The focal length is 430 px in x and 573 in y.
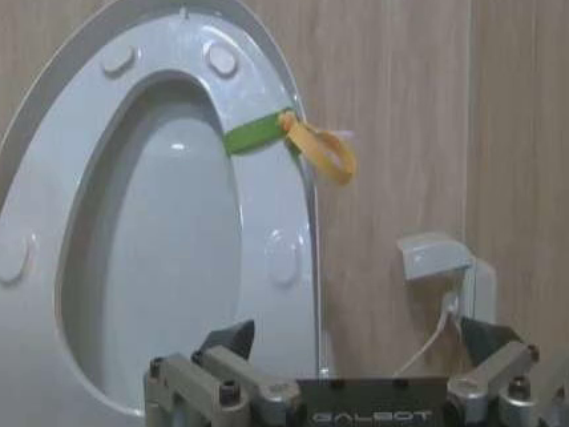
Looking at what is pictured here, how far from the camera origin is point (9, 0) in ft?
2.814

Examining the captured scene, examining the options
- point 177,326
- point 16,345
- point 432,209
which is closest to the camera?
point 16,345

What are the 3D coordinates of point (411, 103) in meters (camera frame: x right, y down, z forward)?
(0.244, -0.159, 0.791)

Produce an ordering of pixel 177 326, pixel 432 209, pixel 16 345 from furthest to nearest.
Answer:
1. pixel 432 209
2. pixel 177 326
3. pixel 16 345

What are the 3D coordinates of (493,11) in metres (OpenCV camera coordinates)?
(0.384, -0.279, 0.730)

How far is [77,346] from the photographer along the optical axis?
1.741ft

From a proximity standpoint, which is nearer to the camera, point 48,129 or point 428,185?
point 48,129

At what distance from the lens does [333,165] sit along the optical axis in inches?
18.83

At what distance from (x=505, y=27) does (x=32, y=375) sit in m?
0.763

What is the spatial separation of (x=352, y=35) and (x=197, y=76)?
37.2cm

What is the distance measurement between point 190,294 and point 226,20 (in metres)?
0.276

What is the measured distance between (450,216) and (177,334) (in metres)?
0.510

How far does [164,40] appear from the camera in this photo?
57.0 cm

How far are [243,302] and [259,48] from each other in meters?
0.252

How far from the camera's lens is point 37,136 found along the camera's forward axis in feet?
1.824

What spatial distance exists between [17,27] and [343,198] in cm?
65.4

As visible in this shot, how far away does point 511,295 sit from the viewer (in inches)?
25.11

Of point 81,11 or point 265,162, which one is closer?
point 265,162

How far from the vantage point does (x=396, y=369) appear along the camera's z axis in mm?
780

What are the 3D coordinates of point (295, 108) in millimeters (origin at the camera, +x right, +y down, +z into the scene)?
(15, -97, 523)

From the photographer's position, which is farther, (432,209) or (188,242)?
(432,209)

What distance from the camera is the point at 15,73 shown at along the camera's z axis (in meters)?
0.856

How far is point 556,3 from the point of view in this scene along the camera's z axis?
0.524 meters
